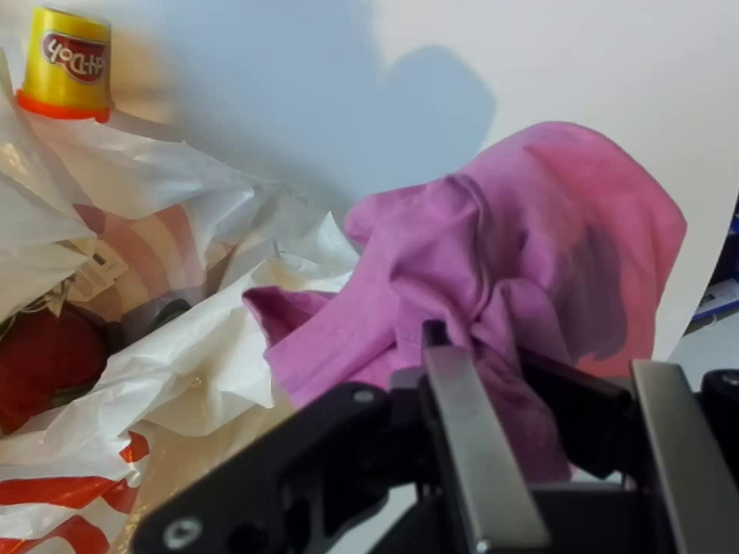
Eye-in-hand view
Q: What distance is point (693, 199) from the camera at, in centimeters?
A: 51.4 centimeters
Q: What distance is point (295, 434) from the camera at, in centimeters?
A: 10.3 centimeters
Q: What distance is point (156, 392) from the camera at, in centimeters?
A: 36.8 centimeters
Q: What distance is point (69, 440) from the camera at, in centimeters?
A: 37.6 centimeters
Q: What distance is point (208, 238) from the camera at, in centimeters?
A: 41.4 centimeters
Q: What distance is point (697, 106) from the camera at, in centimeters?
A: 46.1 centimeters
